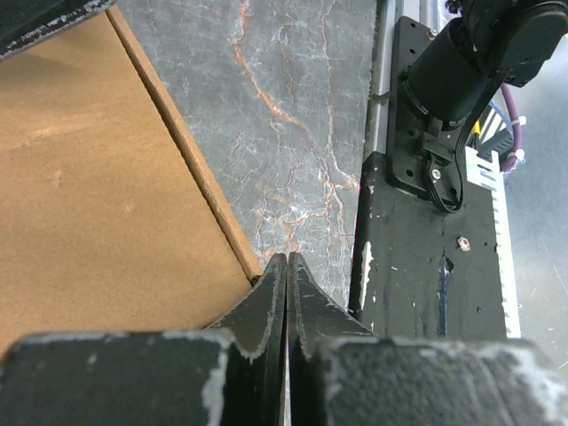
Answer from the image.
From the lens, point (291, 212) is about 243 mm away.
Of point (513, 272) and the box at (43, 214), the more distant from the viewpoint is point (513, 272).
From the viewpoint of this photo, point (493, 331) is 255 mm away.
